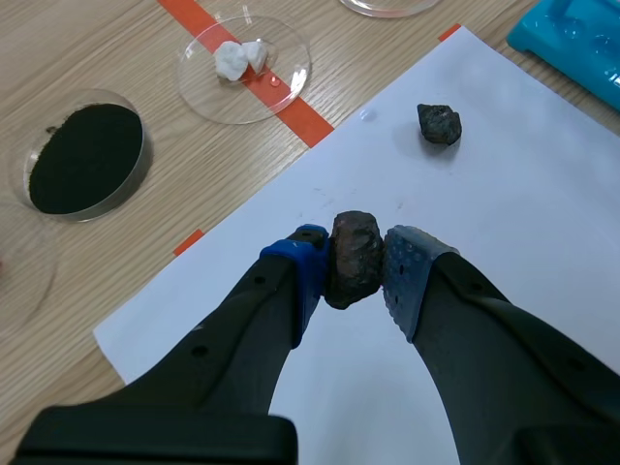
Find the true width of the held rock at [350, 255]. Roughly is fine.
=> 2 centimeters
Am I right that the small black rock at [439, 125] is wider than 5 centimeters? Reply YES or NO.
=> NO
How long is the held rock at [350, 255] physically? Roughly is fine.
=> 3 centimeters
The smooth white paper — depth? Roughly is fine.
=> 21 centimeters
Which object, the small black rock at [439, 125] or the held rock at [350, 255], has more distance to the camera?
=> The small black rock
